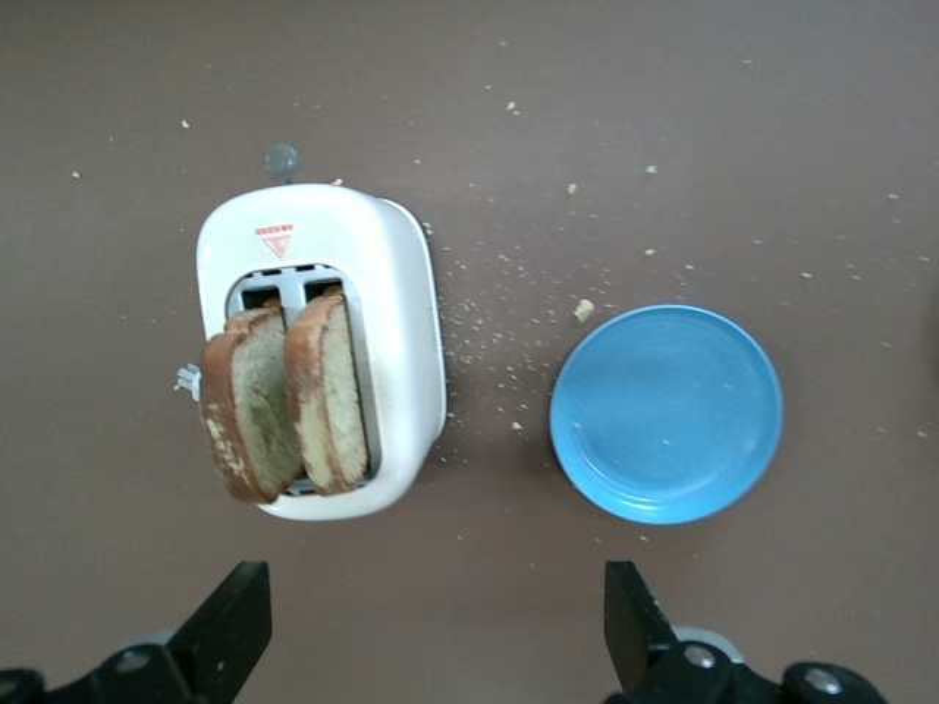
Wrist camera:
The straight-line distance between the gripper tips and the slice at (317, 352) is 6 inches.
From the fingertips, the distance to the blue plate at (666, 404) comes to 15 inches.
Distance from the fingertips to the small crumb at (584, 308): 15 inches.
